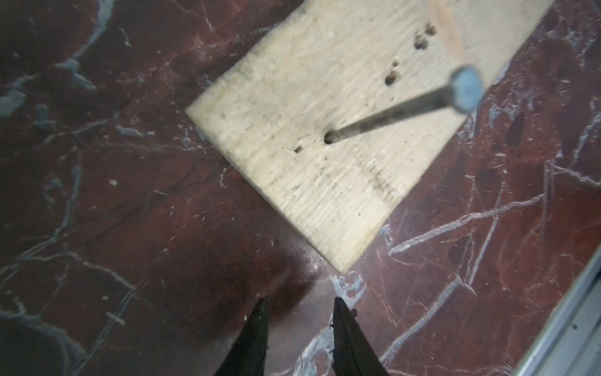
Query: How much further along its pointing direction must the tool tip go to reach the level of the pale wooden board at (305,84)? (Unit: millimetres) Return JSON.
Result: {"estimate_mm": 24}
